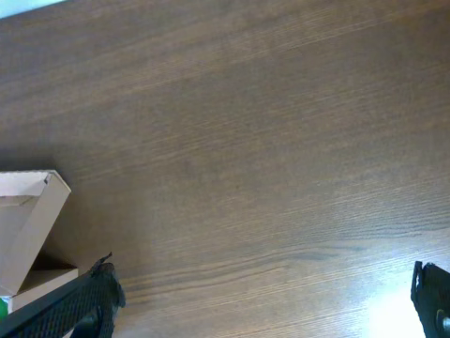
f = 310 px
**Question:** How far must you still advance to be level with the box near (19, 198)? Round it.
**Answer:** Approximately 0.27m

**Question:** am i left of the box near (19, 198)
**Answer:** No

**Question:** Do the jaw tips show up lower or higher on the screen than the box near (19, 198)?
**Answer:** Lower

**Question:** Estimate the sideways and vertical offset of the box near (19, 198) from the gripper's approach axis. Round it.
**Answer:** Left: 0.33m / down: 0.13m

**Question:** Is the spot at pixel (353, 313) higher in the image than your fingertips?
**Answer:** No

